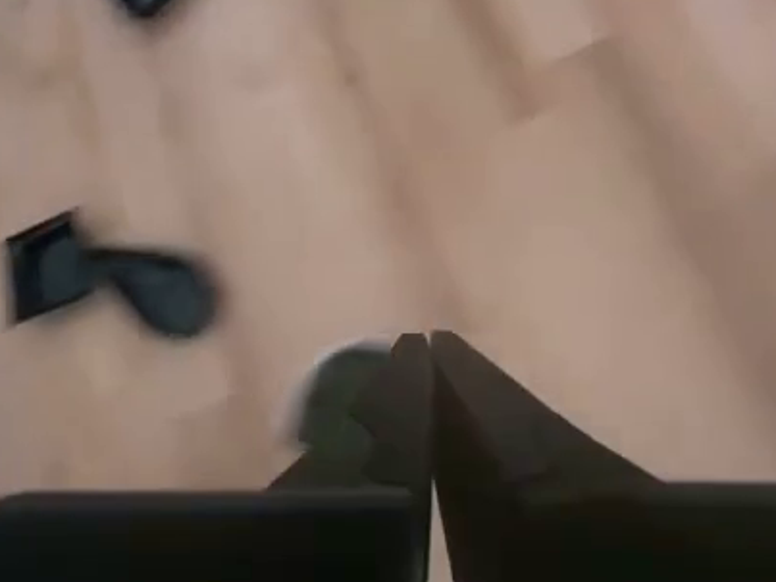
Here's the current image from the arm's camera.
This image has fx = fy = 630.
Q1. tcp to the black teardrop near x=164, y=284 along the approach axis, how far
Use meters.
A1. approx. 0.246m

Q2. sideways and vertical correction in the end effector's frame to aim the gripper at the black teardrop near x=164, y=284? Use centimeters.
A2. left by 13.4cm and down by 9.2cm

